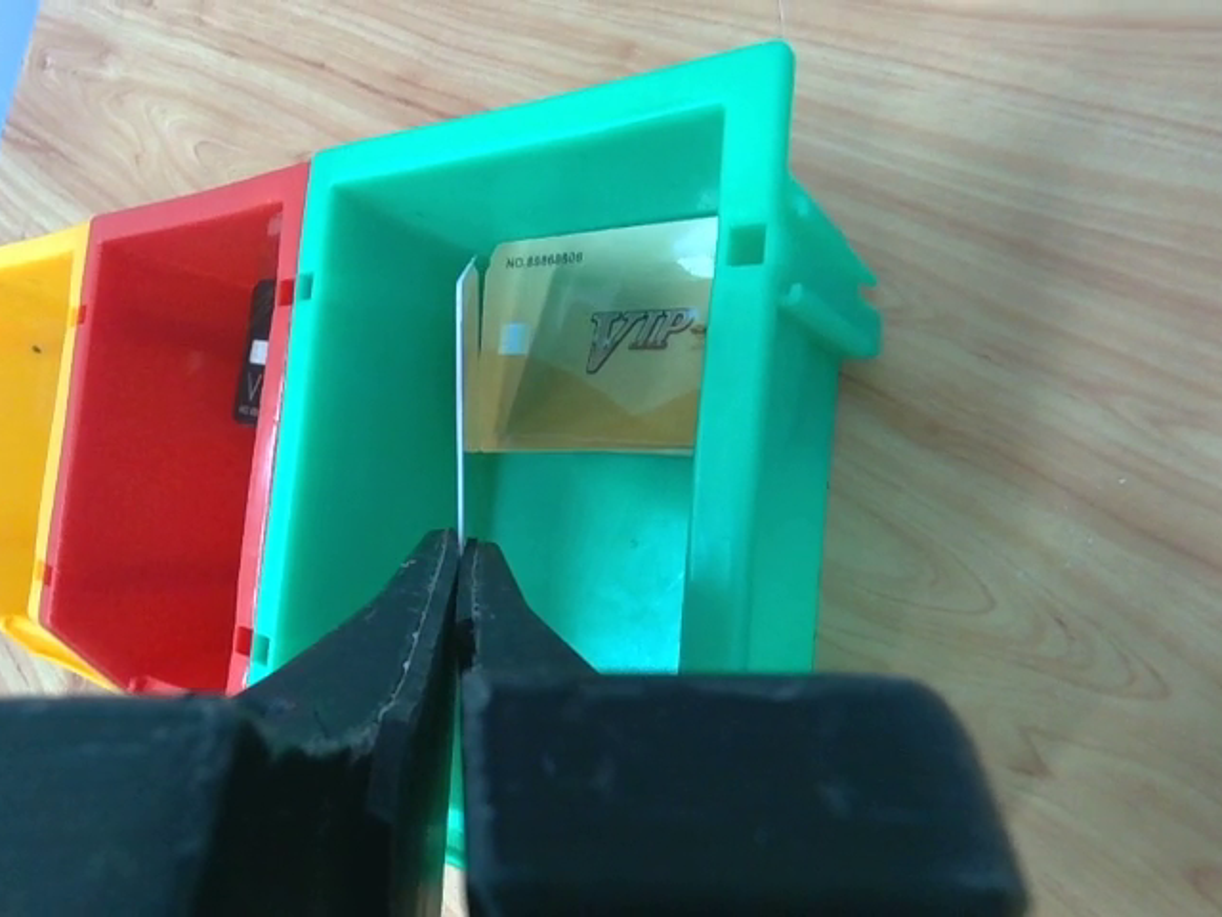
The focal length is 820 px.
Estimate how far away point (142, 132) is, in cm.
43.1
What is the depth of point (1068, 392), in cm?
17.1
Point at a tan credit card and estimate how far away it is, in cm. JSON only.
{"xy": [589, 316], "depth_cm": 21.0}
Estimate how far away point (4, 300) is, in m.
0.36
